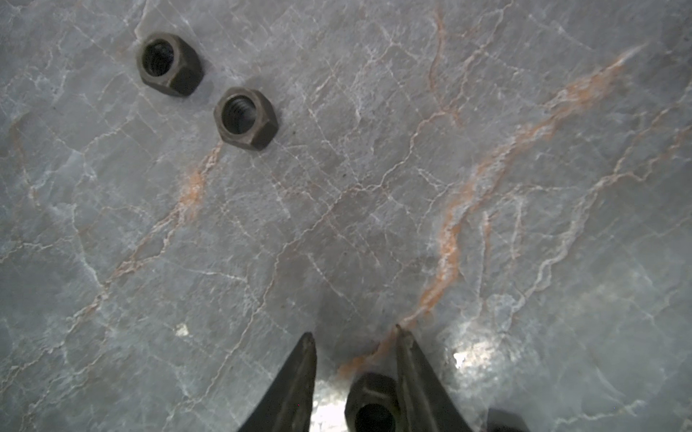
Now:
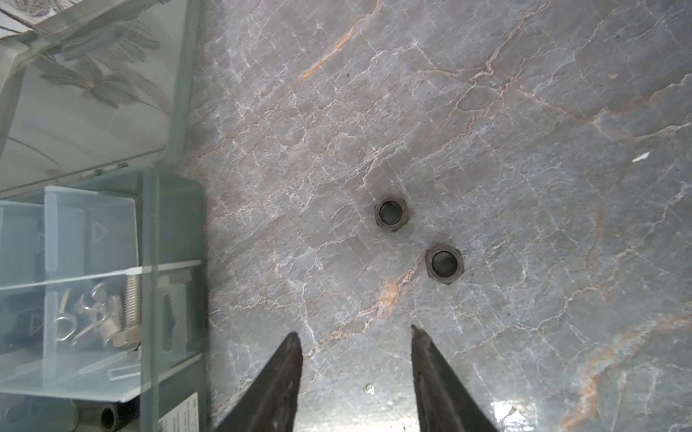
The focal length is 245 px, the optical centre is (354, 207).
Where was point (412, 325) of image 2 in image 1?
[226, 225]
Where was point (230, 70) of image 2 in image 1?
out of view
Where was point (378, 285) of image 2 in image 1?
[175, 180]
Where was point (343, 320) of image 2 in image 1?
[133, 243]
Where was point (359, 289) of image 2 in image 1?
[150, 194]
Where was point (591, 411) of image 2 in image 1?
[453, 274]
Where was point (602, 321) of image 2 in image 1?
[455, 154]
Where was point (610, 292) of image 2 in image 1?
[460, 113]
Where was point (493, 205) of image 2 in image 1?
[311, 30]
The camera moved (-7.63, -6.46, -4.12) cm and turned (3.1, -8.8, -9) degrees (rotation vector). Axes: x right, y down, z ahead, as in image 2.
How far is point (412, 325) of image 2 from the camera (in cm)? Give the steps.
Same point in image 1: (226, 225)
Lens distortion: small
With the camera's turn undone = (226, 225) rotated by (-3.1, 8.8, 9) degrees = (268, 221)
Shift in x = 268 - 412 = -144 px
Pixels from centre = 268 - 354 = -86 px
Depth = (focal length * move right - pixels from centre * move ahead) / shift = (245 * (-7.63) - (-86) * (-4.12)) / (-144) = (-1869.35 - 354.32) / (-144) = -2223.67 / (-144) = 15.4 cm
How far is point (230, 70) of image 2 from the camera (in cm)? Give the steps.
Same point in image 1: out of view, so can't triangulate
Estimated depth ~ 21.3 cm
